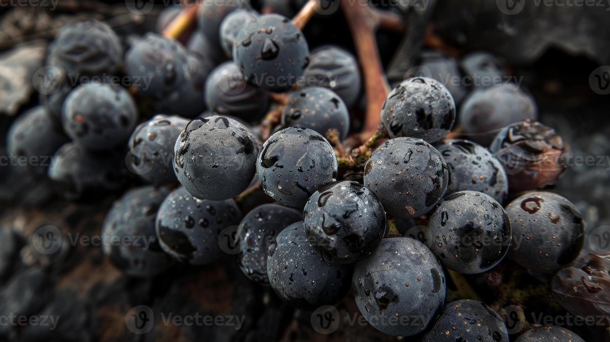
To fit around the single round grape at pixel column 399, row 286, the fingers should spread 1.6 cm.
Measured from the camera, the single round grape at pixel column 399, row 286 is 7.2 cm away.
